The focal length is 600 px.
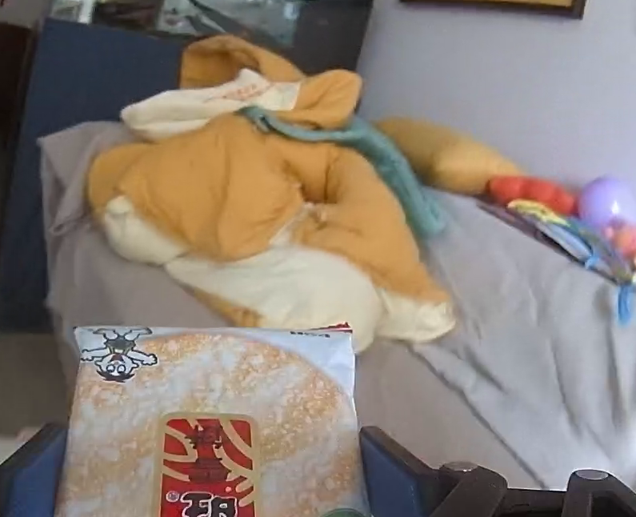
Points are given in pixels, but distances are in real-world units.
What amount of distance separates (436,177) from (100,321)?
0.74 meters

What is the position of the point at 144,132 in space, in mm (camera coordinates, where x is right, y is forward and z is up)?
(-378, 1270, 284)

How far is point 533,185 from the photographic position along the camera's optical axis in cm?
118.8

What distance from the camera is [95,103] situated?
4.817 feet

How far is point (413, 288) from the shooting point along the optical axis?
1081 mm

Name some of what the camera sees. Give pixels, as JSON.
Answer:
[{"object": "rice cracker packet", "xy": [208, 452]}]

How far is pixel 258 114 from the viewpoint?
47.41 inches

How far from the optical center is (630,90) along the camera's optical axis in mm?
1127

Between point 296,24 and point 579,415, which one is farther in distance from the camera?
point 296,24

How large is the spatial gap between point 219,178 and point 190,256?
0.500 feet

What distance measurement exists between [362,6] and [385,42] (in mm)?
156

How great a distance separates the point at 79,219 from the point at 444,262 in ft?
2.62

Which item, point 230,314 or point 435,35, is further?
point 435,35

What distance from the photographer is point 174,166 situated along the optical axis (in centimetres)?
108.1

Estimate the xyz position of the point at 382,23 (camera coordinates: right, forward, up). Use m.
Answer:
(0.230, 1.834, 0.755)

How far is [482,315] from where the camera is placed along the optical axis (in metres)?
1.11

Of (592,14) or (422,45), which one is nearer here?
(592,14)

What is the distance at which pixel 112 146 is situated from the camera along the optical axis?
1.29m
